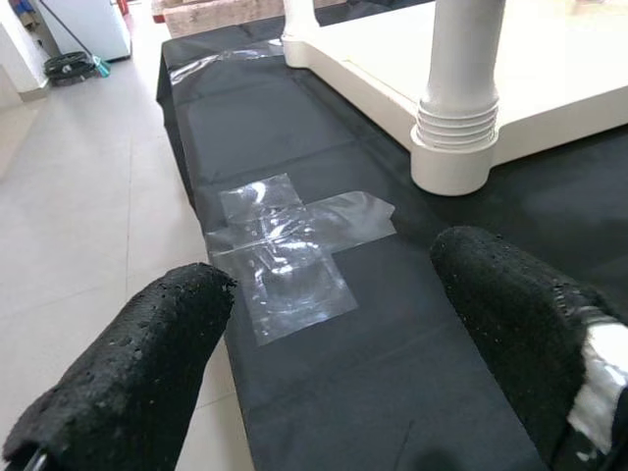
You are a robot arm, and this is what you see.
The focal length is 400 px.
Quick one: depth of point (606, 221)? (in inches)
9.2 in.
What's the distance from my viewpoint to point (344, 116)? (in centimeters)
39.2 cm.
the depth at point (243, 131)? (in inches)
15.3 in.
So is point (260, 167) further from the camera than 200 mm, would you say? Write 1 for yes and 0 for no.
1
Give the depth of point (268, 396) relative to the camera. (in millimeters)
179 mm.
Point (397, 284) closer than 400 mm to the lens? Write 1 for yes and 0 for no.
1
